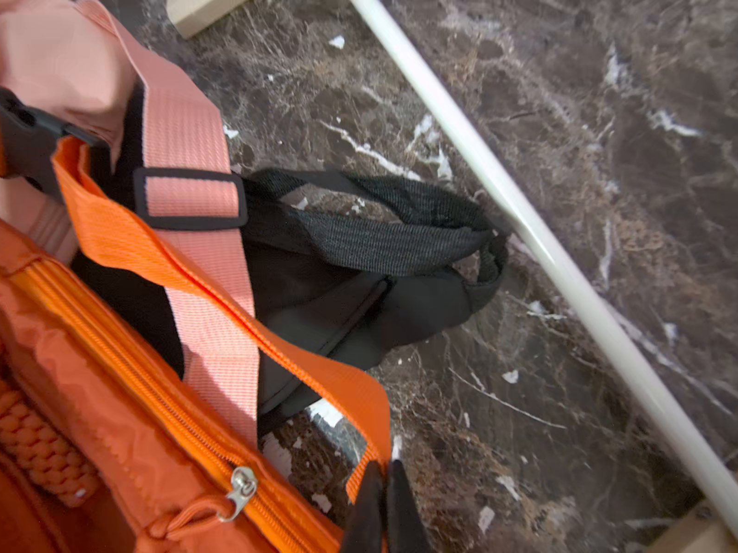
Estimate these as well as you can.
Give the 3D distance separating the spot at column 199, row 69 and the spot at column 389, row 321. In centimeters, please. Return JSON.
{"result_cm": 21.3}

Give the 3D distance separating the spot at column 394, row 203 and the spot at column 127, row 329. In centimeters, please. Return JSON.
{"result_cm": 14.4}

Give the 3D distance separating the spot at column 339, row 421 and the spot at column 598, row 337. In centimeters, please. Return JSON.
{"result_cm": 14.1}

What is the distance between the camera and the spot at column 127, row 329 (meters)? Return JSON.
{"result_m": 0.156}

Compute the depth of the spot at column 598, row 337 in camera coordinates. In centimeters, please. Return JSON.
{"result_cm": 14.9}

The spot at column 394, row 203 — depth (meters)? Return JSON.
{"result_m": 0.162}

